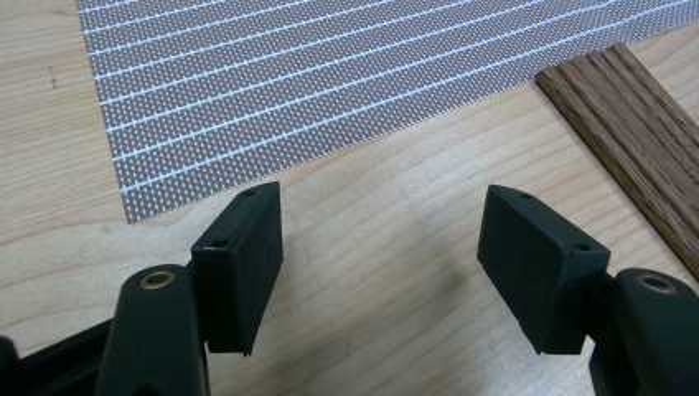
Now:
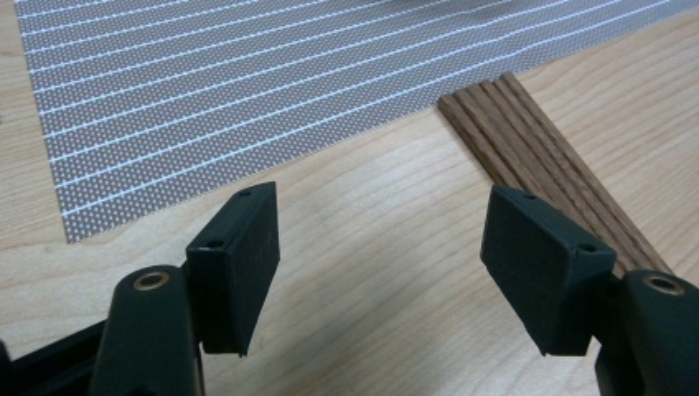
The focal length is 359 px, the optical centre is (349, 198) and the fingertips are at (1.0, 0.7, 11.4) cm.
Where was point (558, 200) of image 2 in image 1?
[689, 194]
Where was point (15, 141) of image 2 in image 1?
[70, 107]
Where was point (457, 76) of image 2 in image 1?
[556, 48]
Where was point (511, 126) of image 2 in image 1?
[628, 105]
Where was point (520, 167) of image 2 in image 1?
[642, 154]
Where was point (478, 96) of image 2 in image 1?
[586, 70]
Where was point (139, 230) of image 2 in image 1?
[204, 211]
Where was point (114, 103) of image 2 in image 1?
[165, 70]
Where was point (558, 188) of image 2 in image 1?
[690, 181]
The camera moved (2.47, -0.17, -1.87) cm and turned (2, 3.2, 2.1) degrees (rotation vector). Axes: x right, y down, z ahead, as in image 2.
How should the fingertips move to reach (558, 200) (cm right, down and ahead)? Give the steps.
Match in image 1: (689, 194)
Lens distortion: small
With the camera's turn undone = (689, 194) rotated by (-2, -3.2, -2.1) degrees = (653, 195)
Disparity in x = 653 - 558 = 95 px
Pixels from centre = 653 - 349 = 304 px
Depth = (focal length × move right - pixels from centre × move ahead) / disparity = (359 × 2.47 - 304 × (-1.87)) / 95 = (886.73 - (-568.48)) / 95 = 1455.21 / 95 = 15.3 cm
Right of the camera = (x - centre x) × depth / focal length = (558 - 349) × 15.3 / 359 = 8.9 cm
Down from the camera = (y - centre y) × depth / focal length = (200 - 198) × 15.3 / 359 = 0.1 cm
From the fingertips = (right, down, depth) - fingertips = (8.9, 0.1, 15.3) - (1.0, 0.7, 11.4) = (7.9, -0.6, 3.9) cm
Would closing now pinch that exact spot? no
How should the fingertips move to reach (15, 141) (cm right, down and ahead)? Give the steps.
Match in image 1: (70, 107)
Lens distortion: small
With the camera's turn undone = (70, 107) rotated by (-2, -3.2, -2.1) degrees = (36, 127)
Disparity in x = 36 - 15 = 21 px
Pixels from centre = 36 - 349 = -313 px
Depth = (focal length × move right - pixels from centre × move ahead) / disparity = (359 × 2.47 - (-313) × (-1.87)) / 21 = (886.73 - 585.31) / 21 = 301.42 / 21 = 14.4 cm
Right of the camera = (x - centre x) × depth / focal length = (15 - 349) × 14.4 / 359 = -13.4 cm
Down from the camera = (y - centre y) × depth / focal length = (141 - 198) × 14.4 / 359 = -2.3 cm
From the fingertips = (right, down, depth) - fingertips = (-13.4, -2.3, 14.4) - (1.0, 0.7, 11.4) = (-14.4, -3.0, 3.0) cm
Would closing now pinch that exact spot? no
